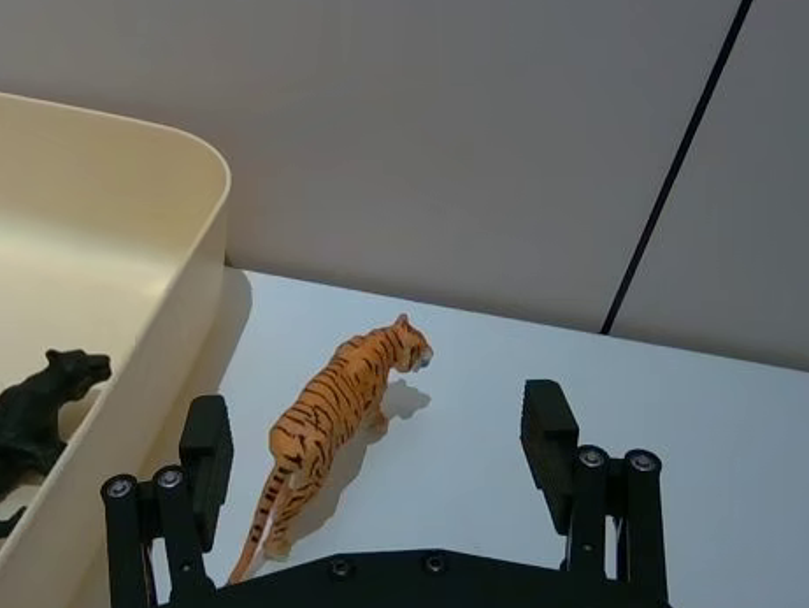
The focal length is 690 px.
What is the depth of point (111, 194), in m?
0.35
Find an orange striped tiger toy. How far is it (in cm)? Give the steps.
Pixel: (339, 401)
Opposite edges: (251, 526), (411, 325)
Apparent size = √((411 - 251)² + (526 - 325)²) = 257 px
True size ≈ 9.7 cm
Distance from the camera = focal length · true size / apparent size = 690 · 9.7 / 257 = 26.0 cm
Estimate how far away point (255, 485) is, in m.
0.28
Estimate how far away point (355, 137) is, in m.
0.33
